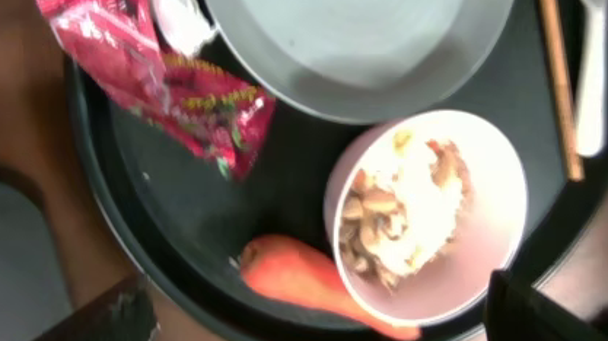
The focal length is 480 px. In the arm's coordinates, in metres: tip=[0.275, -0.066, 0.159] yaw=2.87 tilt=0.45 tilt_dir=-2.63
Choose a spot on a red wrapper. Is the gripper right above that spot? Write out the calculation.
Red wrapper: pixel (213, 110)
Where the gripper would land: (227, 156)
Gap right in the picture ≈ -0.005 m
Gap up in the picture ≈ 0.022 m
Picture right, in the arm's axes = (cos(yaw), sin(yaw)) = (cos(2.87), sin(2.87)) = (-0.963, 0.268)
Picture up, in the arm's axes = (-sin(yaw), cos(yaw)) = (-0.268, -0.963)
Move = gap right · picture right + gap up · picture up = -0.005 · (-0.963, 0.268) + 0.022 · (-0.268, -0.963) = (-0.001, -0.023) m
Goal = tip + move = (0.275, -0.066) + (-0.001, -0.023) = (0.274, -0.089) m
Distance to move = √((-0.001)² + (-0.023)²) = 0.023 m
Lined up (within 0.02 m)? 0.023 ≥ 0.02, so no
